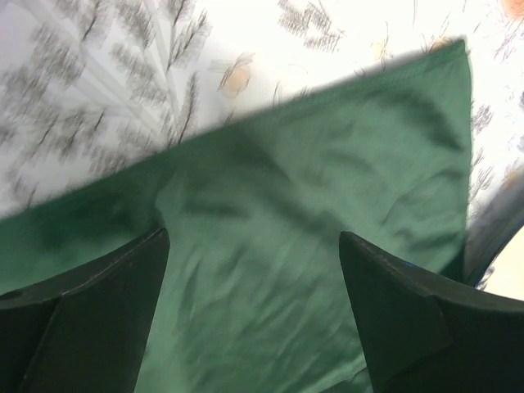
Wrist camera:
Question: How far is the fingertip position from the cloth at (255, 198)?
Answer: 2.7cm

